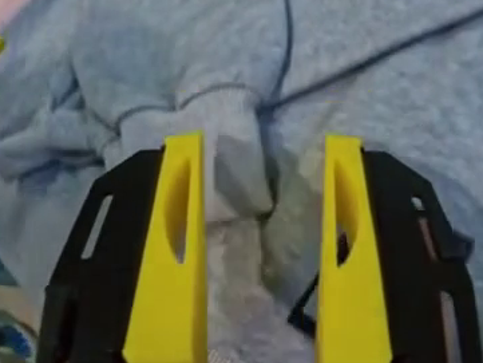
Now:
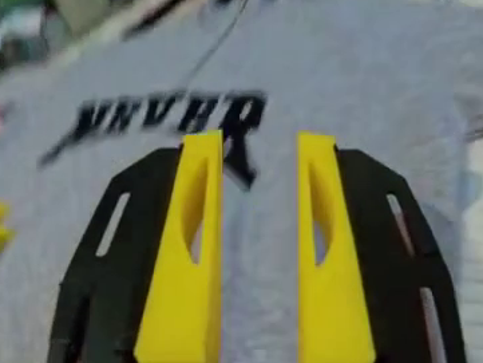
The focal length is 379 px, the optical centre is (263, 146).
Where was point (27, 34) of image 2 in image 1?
out of view
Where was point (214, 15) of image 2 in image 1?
out of view
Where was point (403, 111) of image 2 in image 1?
out of view
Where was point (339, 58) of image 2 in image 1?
out of view
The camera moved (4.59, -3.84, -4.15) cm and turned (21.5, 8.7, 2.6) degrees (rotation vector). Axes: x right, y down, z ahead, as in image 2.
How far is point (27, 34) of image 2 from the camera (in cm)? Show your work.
Same point in image 1: out of view, so can't triangulate
Depth by eye ≈ 187.1 cm
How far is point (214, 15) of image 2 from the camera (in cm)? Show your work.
Same point in image 1: out of view, so can't triangulate
Depth by eye ≈ 68.7 cm
